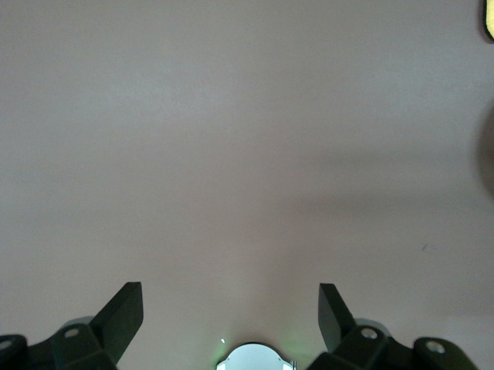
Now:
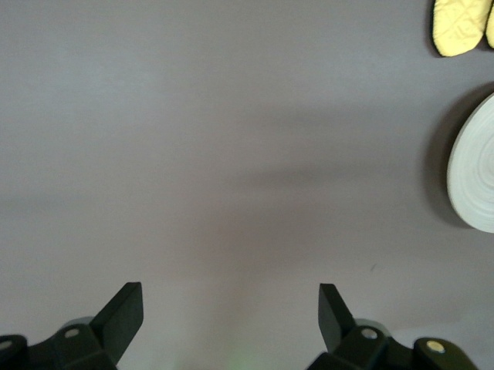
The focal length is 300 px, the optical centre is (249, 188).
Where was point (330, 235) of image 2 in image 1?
[381, 211]
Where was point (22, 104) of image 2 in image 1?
[135, 88]
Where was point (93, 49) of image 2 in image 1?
[189, 45]
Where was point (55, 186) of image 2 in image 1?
[151, 153]
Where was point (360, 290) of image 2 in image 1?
[411, 269]
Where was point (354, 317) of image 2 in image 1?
[404, 296]
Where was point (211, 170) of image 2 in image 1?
[276, 145]
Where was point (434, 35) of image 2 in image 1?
[487, 23]
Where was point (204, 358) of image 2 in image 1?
[259, 319]
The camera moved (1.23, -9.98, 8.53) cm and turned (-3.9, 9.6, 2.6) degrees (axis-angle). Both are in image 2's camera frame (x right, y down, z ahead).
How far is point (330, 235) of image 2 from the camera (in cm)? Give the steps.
Same point in image 1: (381, 211)
Lens distortion: small
Corrected for the turn = (381, 211) rotated by (3.9, -9.6, -2.6) degrees = (325, 185)
Disparity in y = 185 - 235 = -50 px
Pixels from centre = 185 - 188 = -3 px
Depth = (focal length * move down - pixels from centre * move ahead) / disparity = (300 * (-9.98) - (-3) * 8.53) / (-50) = (-2994 - (-25.59)) / (-50) = -2968.41 / (-50) = 59.4 cm
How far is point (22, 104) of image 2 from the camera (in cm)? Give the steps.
Same point in image 1: (135, 88)
Lens distortion: small
Corrected for the turn = (135, 88) rotated by (3.9, -9.6, -2.6) degrees = (63, 62)
Disparity in y = 62 - 104 = -42 px
Pixels from centre = 62 - 188 = -126 px
Depth = (focal length * move down - pixels from centre * move ahead) / disparity = (300 * (-9.98) - (-126) * 8.53) / (-42) = (-2994 - (-1074.78)) / (-42) = -1919.22 / (-42) = 45.7 cm
